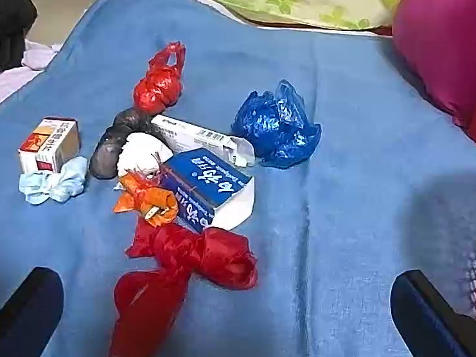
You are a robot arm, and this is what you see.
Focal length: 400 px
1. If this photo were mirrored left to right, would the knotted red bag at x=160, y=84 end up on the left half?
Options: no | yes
no
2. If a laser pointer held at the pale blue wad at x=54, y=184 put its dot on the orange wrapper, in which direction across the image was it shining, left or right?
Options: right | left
right
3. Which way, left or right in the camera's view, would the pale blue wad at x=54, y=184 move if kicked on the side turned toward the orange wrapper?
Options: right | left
left
